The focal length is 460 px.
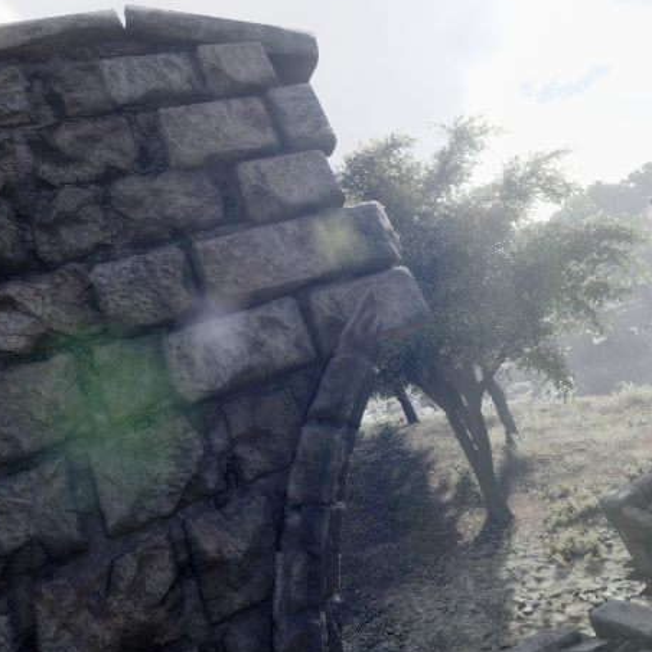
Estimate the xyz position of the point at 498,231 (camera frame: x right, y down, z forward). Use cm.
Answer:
(347, -196, 961)

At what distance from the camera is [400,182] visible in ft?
39.9

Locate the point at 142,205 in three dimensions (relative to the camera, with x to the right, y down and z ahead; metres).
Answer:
(-0.95, -0.62, 2.26)

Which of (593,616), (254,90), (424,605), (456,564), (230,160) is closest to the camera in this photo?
(230,160)

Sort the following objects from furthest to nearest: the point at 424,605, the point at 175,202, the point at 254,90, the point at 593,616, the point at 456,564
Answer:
the point at 456,564 → the point at 424,605 → the point at 593,616 → the point at 254,90 → the point at 175,202

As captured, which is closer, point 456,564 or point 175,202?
point 175,202

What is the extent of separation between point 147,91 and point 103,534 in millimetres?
2232

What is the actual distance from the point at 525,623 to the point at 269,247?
8988 millimetres

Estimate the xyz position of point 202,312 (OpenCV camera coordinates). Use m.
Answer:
(-0.60, -0.07, 2.19)

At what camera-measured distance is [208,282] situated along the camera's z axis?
85.8 inches

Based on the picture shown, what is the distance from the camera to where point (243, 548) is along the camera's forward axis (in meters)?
1.96

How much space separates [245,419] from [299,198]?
1.19 m

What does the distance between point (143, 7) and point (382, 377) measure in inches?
490

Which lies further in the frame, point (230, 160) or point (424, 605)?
point (424, 605)

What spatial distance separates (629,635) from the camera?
5.72 meters

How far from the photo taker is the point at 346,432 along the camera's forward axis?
231cm

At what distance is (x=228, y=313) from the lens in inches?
87.1

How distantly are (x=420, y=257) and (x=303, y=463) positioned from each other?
844cm

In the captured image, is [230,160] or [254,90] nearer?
[230,160]

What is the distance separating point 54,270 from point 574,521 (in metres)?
12.4

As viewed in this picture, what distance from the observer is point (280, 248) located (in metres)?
2.35

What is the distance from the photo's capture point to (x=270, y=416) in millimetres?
2141

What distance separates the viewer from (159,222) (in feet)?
7.40
